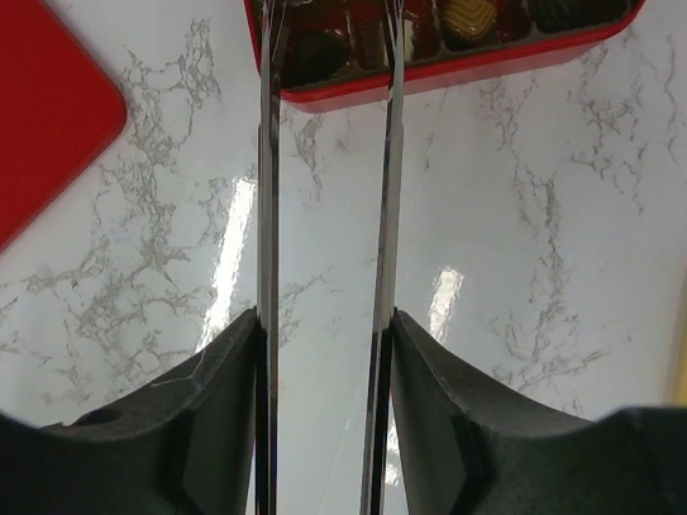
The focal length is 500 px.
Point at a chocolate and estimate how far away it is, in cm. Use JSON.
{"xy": [468, 14], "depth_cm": 25.1}
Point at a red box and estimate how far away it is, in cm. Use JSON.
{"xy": [500, 61], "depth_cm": 23.4}
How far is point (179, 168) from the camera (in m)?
0.313
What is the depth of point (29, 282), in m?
0.337
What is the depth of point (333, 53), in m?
0.257
